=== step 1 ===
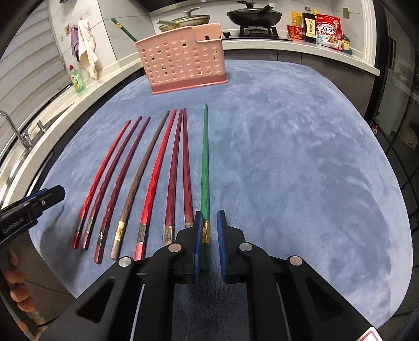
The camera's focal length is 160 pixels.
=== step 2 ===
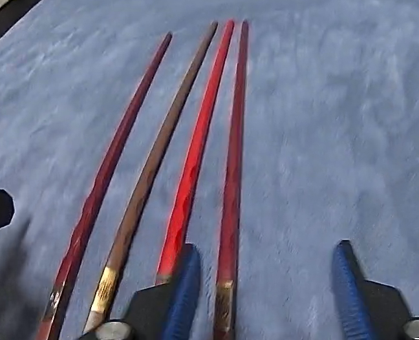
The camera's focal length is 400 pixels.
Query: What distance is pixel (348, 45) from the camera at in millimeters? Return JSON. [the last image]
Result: {"value_mm": 233}
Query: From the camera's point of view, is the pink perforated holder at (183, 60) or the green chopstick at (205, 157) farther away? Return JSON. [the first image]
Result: {"value": "pink perforated holder"}
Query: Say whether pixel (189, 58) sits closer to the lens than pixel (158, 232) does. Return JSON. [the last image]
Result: {"value": false}
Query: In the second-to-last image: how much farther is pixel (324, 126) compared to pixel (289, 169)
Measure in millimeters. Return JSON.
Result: {"value_mm": 33}
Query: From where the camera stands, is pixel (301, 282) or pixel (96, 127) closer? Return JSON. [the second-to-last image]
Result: {"value": "pixel (301, 282)"}
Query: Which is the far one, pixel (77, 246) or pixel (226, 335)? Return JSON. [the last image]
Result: {"value": "pixel (77, 246)"}
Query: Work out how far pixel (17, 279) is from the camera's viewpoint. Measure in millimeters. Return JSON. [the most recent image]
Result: {"value_mm": 188}
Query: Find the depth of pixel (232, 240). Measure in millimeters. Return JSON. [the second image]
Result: {"value_mm": 165}
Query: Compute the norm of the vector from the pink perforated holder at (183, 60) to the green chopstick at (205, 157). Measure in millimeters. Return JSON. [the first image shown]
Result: {"value_mm": 242}
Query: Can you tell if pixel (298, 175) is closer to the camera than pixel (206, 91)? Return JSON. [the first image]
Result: {"value": true}
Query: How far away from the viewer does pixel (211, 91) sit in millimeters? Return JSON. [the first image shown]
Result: {"value_mm": 292}
